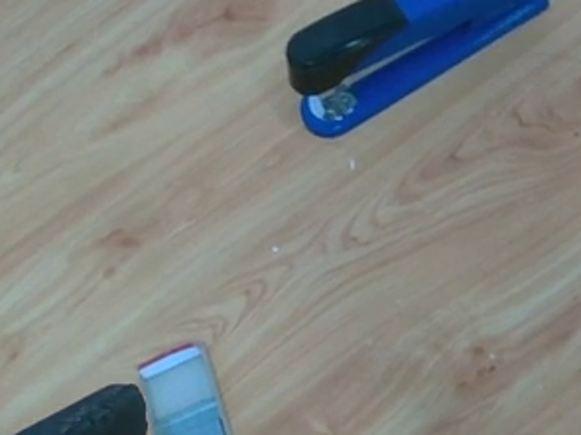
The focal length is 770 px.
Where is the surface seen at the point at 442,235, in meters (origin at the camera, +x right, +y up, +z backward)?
(0.081, -0.010, -0.408)

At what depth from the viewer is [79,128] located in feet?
1.691

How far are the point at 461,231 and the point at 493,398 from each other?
91mm

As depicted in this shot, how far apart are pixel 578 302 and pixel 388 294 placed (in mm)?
97

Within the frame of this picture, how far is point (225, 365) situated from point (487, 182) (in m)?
0.173

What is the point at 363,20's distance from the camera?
40.9 cm

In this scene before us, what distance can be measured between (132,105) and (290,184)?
126mm

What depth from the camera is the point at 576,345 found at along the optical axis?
363mm

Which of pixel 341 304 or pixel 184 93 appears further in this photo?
pixel 184 93

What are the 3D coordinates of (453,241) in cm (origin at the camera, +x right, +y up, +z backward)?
(8.7, -1.3, -40.5)

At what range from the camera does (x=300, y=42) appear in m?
0.409

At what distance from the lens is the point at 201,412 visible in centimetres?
40.7

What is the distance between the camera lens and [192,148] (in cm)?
48.2

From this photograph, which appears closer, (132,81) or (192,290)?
(192,290)

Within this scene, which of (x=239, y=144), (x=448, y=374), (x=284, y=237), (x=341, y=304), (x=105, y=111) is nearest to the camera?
(x=448, y=374)

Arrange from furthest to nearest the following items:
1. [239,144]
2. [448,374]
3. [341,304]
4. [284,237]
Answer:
[239,144], [284,237], [341,304], [448,374]

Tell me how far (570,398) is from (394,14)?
0.703 feet

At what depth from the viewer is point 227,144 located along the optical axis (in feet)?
1.558

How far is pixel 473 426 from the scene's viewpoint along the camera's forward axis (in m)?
0.363

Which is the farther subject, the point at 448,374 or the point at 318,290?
the point at 318,290

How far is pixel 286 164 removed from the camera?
17.96 inches

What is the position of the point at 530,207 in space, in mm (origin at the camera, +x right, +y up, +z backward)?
(126, 5, -398)

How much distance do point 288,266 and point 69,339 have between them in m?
0.138
